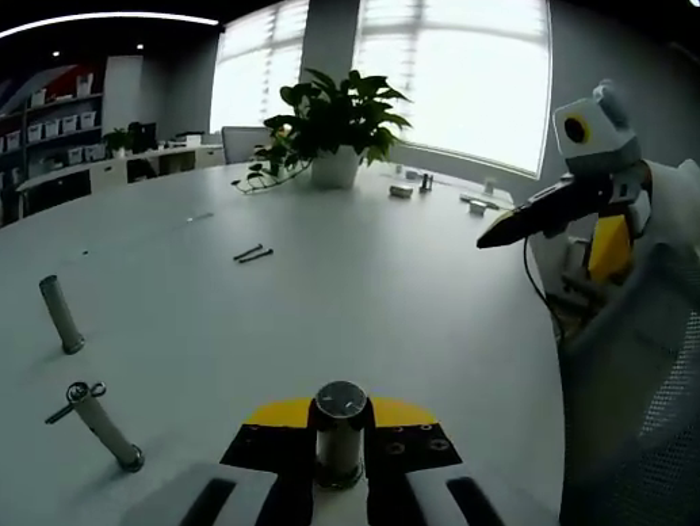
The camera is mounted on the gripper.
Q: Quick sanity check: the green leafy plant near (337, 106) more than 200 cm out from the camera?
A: No
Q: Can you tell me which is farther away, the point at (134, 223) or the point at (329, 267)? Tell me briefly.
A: The point at (134, 223) is more distant.
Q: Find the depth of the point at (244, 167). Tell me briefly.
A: 110.9 cm or so.
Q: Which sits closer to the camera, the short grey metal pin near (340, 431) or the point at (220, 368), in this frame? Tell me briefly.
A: The short grey metal pin near (340, 431) is nearer.
